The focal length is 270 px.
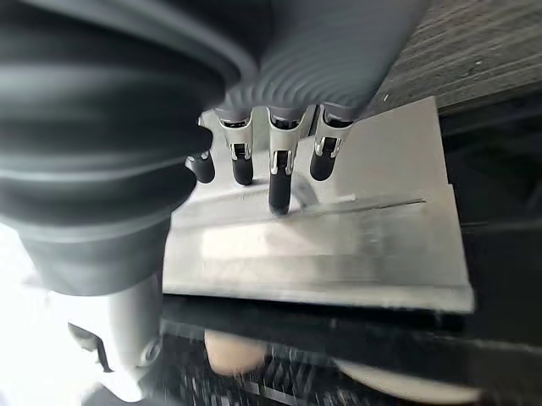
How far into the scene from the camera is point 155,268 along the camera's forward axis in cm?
7.2

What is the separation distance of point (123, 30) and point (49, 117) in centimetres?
1.7

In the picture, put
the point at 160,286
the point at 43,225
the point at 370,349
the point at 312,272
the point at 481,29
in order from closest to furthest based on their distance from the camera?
the point at 43,225 → the point at 160,286 → the point at 370,349 → the point at 312,272 → the point at 481,29

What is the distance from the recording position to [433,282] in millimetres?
106

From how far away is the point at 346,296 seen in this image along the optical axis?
11.8 centimetres

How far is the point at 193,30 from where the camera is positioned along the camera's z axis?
4.1 cm

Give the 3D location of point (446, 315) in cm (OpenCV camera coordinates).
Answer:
(7.3, 3.7, 10.3)

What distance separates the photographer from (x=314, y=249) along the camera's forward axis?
13.7 cm

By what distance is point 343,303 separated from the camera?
0.388ft

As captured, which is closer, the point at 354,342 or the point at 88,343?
the point at 88,343

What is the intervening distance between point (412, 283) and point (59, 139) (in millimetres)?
121

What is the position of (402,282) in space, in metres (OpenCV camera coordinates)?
(0.060, 0.027, 0.111)

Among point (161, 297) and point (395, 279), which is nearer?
point (161, 297)

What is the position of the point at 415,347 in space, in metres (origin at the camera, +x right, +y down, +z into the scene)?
(0.060, 0.049, 0.102)

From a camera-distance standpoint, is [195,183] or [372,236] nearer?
[195,183]

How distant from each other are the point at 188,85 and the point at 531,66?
64.8cm

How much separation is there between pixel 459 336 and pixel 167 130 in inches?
4.77

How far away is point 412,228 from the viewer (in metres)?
0.119

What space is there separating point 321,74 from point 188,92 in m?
0.034

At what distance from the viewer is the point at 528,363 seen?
0.088 m

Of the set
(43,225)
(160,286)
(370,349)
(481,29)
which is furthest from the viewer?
(481,29)

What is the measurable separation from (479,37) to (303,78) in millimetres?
599

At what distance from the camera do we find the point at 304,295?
126 millimetres
